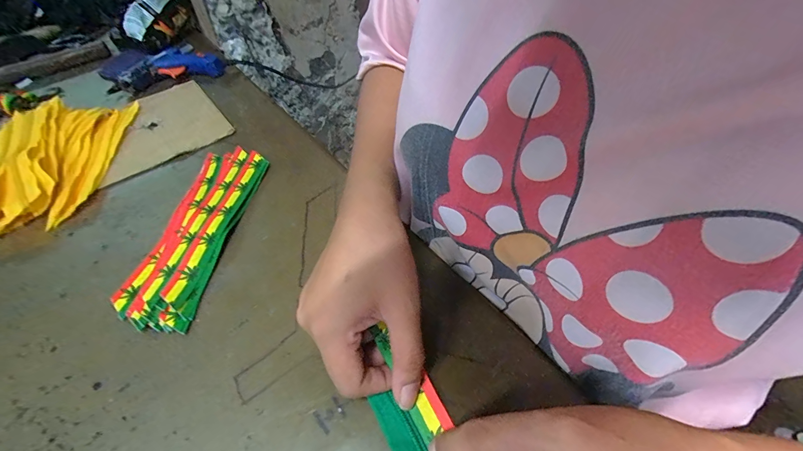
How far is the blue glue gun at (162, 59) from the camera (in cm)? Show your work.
Edges: (98, 71), (224, 63)
True span ≈ 18.5 cm
Span in pixels = √((224 − 98)² + (71 − 63)²) = 126 px
Focal length ≈ 340 px
Distance from the camera = focal length × true span / span in pixels = 340 × 18.5 / 126 = 49.9 cm
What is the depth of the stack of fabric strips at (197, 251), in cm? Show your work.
Edges: (236, 146), (144, 330)
True span ≈ 18.5 cm
Span in pixels = √((236 − 144)² + (330 − 146)²) = 206 px
Distance from the camera = focal length × true span / span in pixels = 340 × 18.5 / 206 = 30.5 cm
